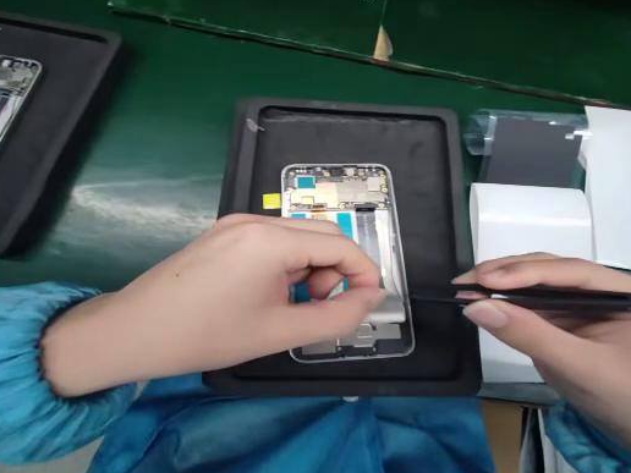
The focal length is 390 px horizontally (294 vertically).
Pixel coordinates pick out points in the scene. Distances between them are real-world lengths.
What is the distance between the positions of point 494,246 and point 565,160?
12.1cm

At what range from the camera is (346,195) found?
10.22 inches

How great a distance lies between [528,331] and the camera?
6.90 inches

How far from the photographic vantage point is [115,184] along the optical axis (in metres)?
0.30

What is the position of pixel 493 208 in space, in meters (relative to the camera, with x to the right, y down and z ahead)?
(0.147, -0.033, 0.319)

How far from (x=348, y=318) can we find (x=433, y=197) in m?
0.14

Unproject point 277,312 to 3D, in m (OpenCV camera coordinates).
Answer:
(-0.015, 0.037, 0.157)

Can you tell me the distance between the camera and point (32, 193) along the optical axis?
0.891 feet

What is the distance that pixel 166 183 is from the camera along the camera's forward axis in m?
0.31

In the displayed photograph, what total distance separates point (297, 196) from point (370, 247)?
6.6 cm

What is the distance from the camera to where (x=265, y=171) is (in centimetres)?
26.4

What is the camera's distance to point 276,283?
0.15 m

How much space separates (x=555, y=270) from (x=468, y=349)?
0.336 feet

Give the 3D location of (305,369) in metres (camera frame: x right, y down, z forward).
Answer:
(-0.006, 0.100, 0.245)

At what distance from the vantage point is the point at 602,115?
1.145 feet

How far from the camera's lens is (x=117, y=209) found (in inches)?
11.70
